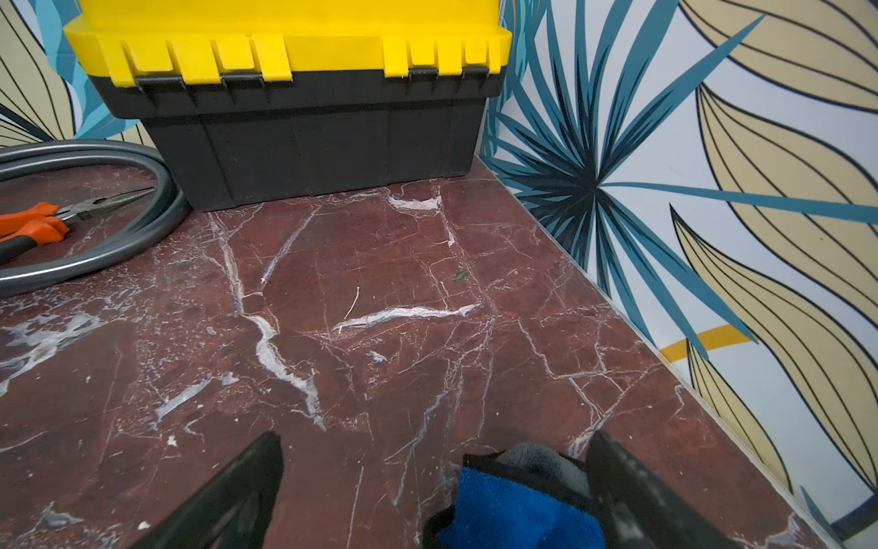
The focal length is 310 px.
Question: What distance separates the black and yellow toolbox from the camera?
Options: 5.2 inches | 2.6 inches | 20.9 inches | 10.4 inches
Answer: 10.4 inches

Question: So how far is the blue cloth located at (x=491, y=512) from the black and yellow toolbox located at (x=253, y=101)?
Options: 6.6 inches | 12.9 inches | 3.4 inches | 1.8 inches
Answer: 12.9 inches

